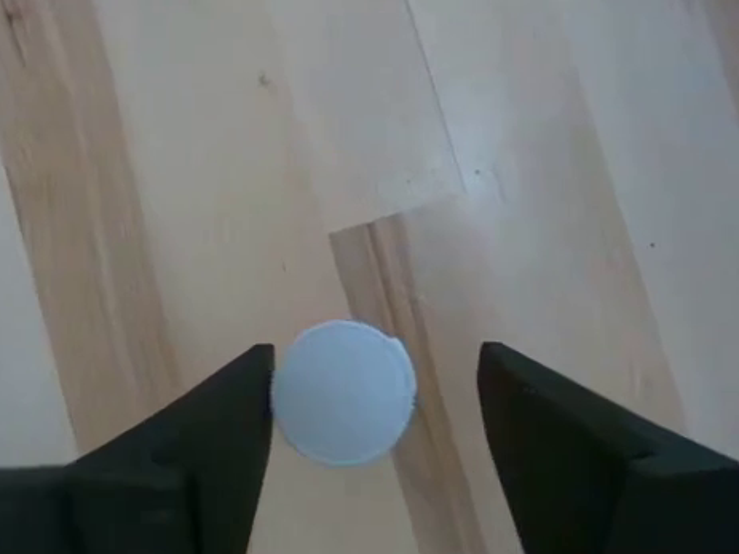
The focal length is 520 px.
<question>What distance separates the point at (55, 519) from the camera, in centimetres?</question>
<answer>3.4 cm</answer>
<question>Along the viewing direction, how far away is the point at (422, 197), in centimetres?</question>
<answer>15.8 cm</answer>
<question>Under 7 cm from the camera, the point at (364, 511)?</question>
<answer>no</answer>
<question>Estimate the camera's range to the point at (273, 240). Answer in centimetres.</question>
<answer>15.4 cm</answer>
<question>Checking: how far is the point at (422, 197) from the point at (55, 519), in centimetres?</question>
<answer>13.6 cm</answer>
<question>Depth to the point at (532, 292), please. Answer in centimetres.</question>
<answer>15.8 cm</answer>
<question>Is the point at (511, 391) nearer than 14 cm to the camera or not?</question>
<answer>yes</answer>
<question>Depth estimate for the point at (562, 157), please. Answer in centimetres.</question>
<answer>16.1 cm</answer>
